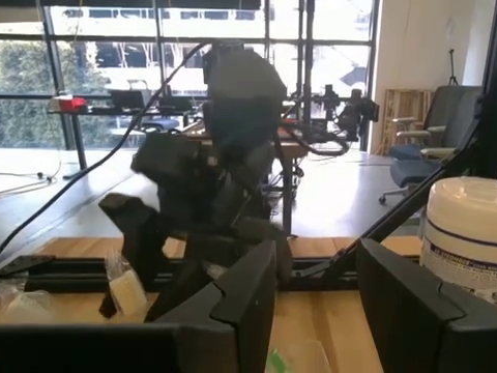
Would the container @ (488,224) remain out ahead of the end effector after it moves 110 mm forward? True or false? true
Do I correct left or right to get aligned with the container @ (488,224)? right
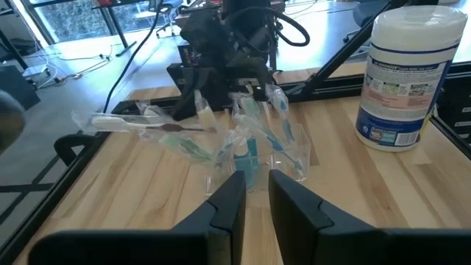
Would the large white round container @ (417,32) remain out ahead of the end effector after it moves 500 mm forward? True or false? false
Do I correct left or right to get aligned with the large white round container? right
